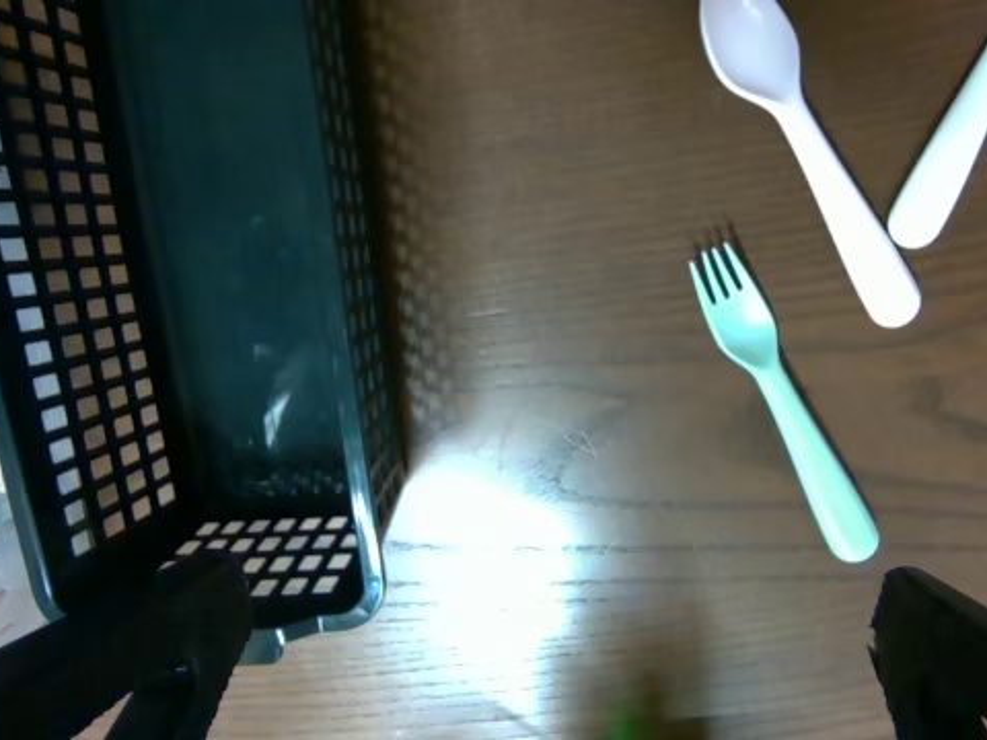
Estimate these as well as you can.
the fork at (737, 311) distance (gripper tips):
8 inches
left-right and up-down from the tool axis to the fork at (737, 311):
right 3 inches; down 1 inch
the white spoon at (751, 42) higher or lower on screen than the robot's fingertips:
higher
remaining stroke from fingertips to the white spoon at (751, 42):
9 inches
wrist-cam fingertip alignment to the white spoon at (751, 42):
right 3 inches; up 3 inches
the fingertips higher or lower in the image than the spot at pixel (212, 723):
higher
